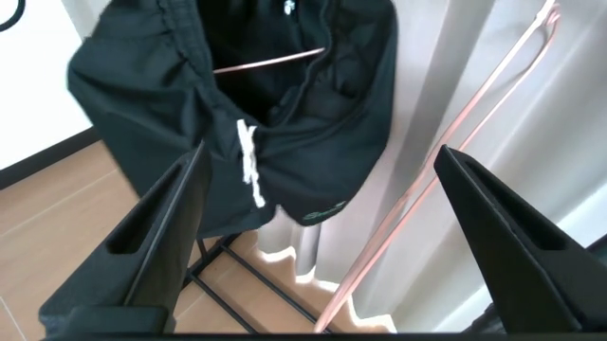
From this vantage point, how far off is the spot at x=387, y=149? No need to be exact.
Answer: Its depth is about 24 inches.
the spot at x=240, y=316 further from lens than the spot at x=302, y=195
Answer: yes
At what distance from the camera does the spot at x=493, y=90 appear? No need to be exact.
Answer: That's 17 inches.
